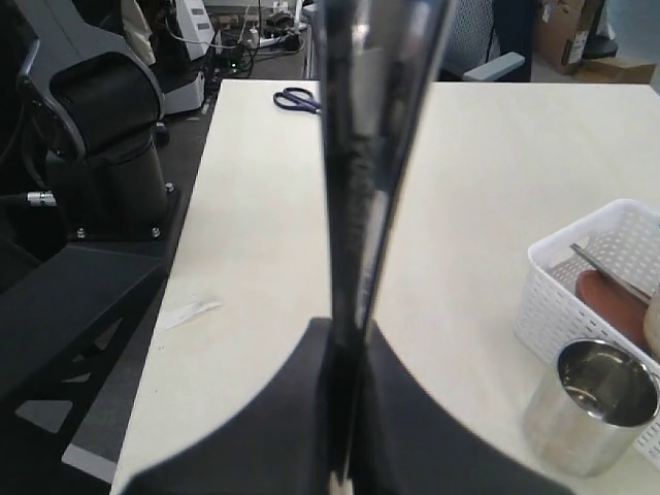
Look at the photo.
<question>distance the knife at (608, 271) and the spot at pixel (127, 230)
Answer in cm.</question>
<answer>45.2</answer>
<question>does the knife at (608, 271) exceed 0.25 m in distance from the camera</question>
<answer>Yes</answer>
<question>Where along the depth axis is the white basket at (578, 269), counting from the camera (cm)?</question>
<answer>45.7</answer>
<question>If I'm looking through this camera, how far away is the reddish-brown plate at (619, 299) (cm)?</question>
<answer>43.6</answer>
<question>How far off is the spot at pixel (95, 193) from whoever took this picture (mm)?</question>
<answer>471</answer>
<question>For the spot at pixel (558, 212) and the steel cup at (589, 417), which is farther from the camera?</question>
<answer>spot at pixel (558, 212)</answer>
